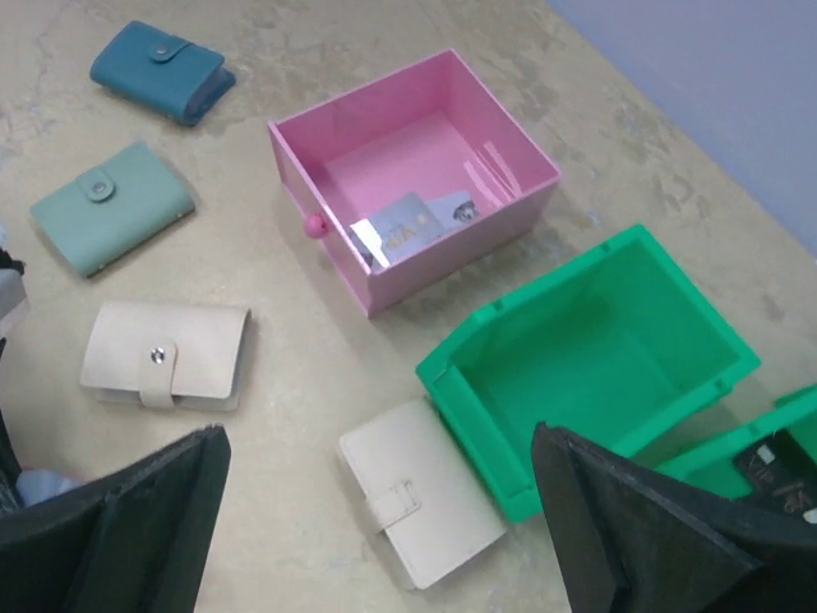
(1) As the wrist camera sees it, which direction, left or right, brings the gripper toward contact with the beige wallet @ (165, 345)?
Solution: Left.
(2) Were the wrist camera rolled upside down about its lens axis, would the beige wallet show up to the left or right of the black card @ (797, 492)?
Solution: Right.
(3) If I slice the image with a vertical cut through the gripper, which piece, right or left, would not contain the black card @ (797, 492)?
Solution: Left.
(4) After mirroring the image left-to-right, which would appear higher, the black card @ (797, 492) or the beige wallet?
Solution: The beige wallet.
